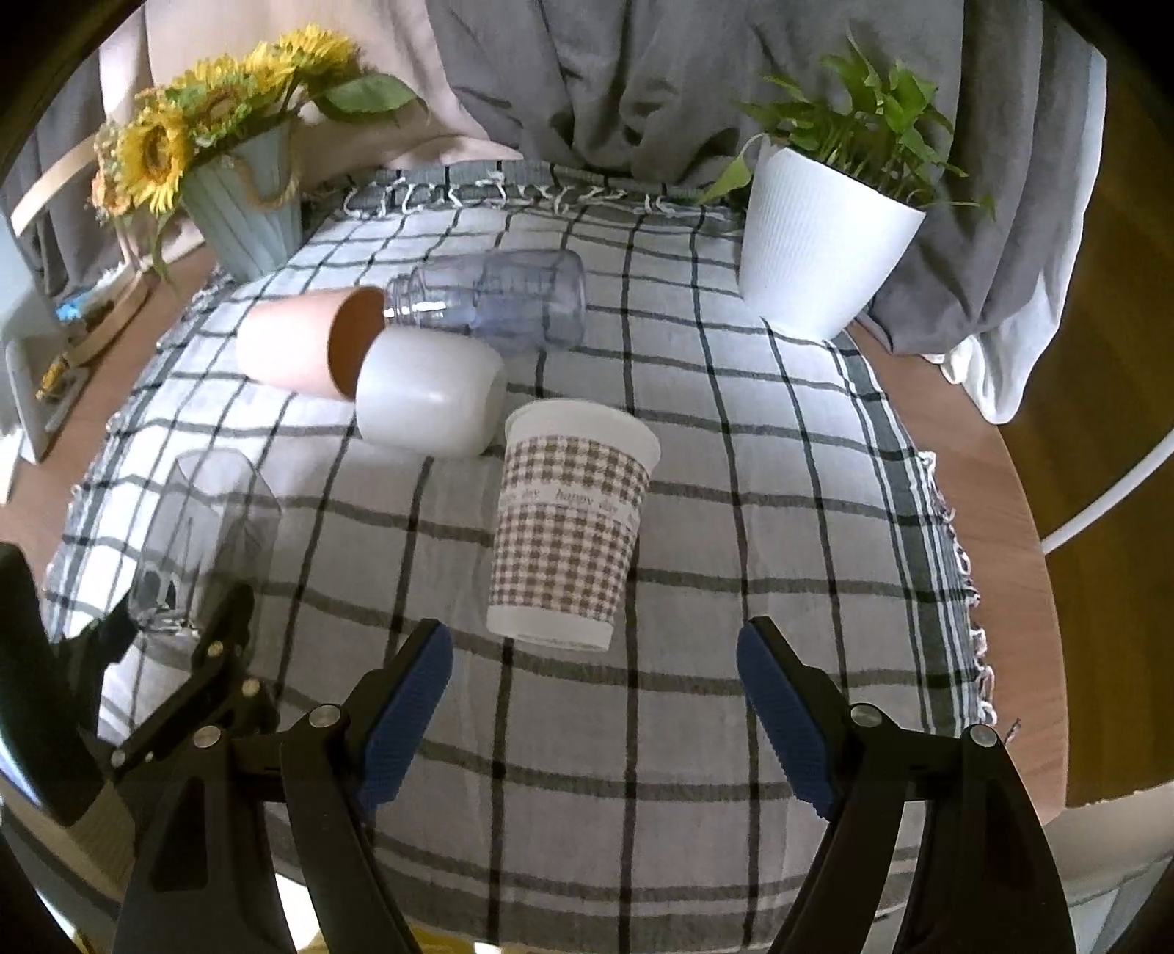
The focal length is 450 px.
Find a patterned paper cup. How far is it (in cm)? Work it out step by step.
Pixel: (580, 461)
Endpoints: (562, 646), (587, 402)
Apparent size = √((587 − 562)² + (646 − 402)²) = 245 px
True size ≈ 9.7 cm
Distance from the camera = focal length × true size ÷ apparent size = 450 × 9.7 ÷ 245 = 17.8 cm
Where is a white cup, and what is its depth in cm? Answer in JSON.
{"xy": [430, 392], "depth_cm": 20.0}
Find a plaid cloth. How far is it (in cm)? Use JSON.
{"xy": [605, 803], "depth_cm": 16.6}
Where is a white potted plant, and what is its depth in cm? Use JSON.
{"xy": [845, 187], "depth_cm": 20.7}
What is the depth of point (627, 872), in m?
0.149
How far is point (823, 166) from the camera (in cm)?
20.5
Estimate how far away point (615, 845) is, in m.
0.156
